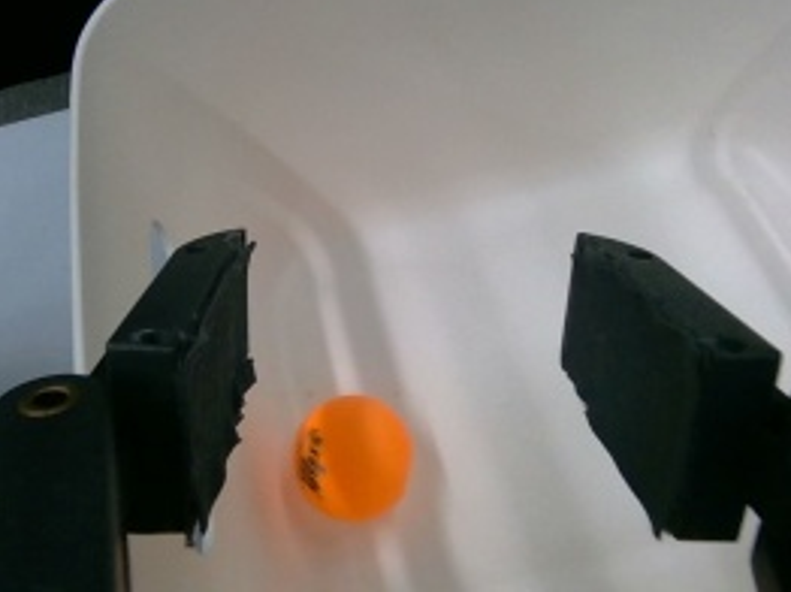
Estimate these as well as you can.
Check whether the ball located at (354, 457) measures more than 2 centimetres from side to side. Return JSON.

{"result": true}

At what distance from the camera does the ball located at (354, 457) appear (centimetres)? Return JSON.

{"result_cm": 22}

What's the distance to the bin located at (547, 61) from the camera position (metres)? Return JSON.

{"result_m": 0.23}

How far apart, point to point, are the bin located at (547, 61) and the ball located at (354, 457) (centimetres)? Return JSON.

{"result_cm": 15}

